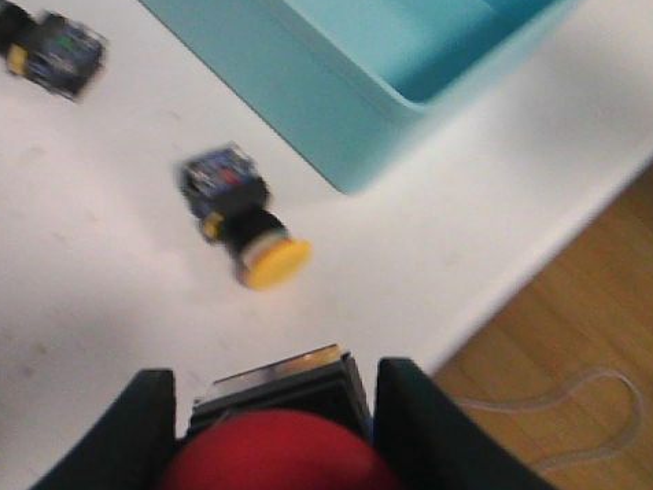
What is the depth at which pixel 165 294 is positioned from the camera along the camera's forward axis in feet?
1.18

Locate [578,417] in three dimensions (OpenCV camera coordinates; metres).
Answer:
(0.520, 0.355, 1.470)

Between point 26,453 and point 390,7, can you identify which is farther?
point 390,7

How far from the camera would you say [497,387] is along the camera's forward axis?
4.699ft

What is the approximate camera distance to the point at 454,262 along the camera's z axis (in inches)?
16.21

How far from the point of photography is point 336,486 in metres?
0.09

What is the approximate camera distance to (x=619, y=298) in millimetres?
1627

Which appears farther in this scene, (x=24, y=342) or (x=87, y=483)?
(x=24, y=342)

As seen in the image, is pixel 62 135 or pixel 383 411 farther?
pixel 62 135

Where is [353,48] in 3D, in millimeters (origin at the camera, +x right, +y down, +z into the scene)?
(18, -132, 449)

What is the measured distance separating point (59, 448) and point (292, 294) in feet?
0.45

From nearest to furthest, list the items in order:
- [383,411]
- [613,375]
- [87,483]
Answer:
[87,483], [383,411], [613,375]

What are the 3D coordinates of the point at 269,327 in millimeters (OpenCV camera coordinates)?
(-31, 44, 367)

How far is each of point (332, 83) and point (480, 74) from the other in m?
0.08

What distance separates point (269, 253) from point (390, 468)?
25.1cm

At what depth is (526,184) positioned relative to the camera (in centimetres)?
44.8

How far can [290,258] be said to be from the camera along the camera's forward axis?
35.3 centimetres

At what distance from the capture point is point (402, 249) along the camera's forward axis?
40.7 centimetres

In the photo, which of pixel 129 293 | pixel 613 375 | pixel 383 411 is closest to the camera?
pixel 383 411

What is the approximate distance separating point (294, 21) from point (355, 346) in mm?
176

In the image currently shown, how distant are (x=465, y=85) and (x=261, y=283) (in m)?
0.15

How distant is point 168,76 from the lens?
41.4 cm

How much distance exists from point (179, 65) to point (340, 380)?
35.1 centimetres
